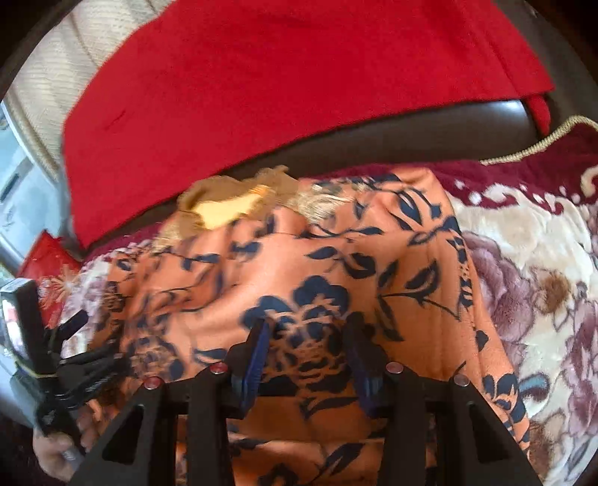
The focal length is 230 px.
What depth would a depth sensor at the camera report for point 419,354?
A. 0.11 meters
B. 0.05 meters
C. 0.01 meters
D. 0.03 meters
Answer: A. 0.11 meters
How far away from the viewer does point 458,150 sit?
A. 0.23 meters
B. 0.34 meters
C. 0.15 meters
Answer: A. 0.23 meters
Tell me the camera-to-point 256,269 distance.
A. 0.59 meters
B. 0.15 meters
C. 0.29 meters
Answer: B. 0.15 meters
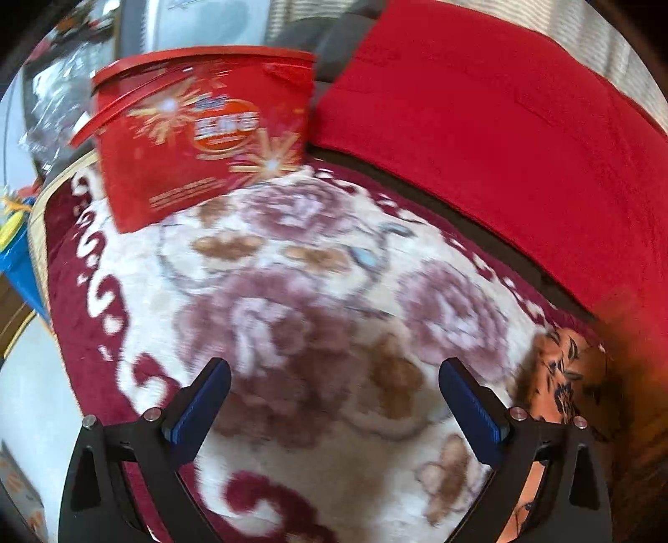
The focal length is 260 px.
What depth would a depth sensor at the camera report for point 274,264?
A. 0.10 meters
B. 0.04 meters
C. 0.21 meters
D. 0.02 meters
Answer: C. 0.21 meters
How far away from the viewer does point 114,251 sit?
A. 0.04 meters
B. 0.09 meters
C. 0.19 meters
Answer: C. 0.19 meters
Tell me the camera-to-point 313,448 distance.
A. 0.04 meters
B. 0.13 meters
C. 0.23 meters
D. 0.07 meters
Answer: B. 0.13 meters
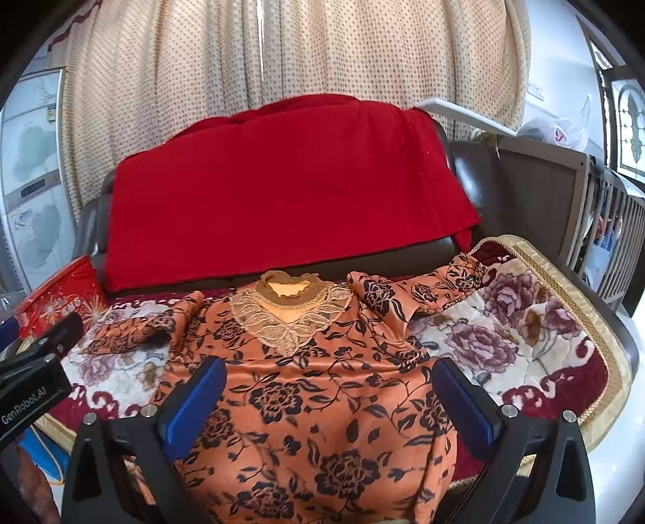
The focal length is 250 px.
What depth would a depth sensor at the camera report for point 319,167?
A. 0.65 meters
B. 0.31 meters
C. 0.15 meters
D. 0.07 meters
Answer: A. 0.65 meters
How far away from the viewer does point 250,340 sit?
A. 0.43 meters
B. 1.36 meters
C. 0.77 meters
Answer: A. 0.43 meters
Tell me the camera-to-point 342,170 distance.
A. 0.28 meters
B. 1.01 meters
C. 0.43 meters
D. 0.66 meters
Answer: D. 0.66 meters
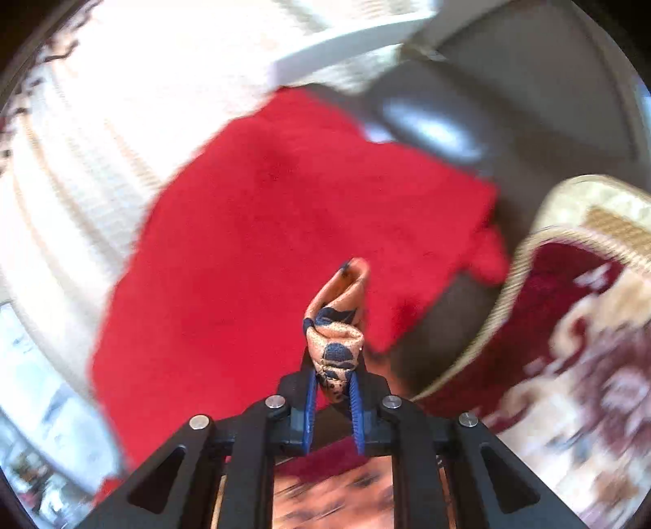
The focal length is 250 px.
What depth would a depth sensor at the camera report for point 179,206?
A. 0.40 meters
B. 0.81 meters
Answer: A. 0.40 meters
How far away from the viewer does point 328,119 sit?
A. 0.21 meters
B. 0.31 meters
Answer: B. 0.31 meters
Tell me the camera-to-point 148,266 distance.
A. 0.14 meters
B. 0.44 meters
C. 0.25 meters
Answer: B. 0.44 meters
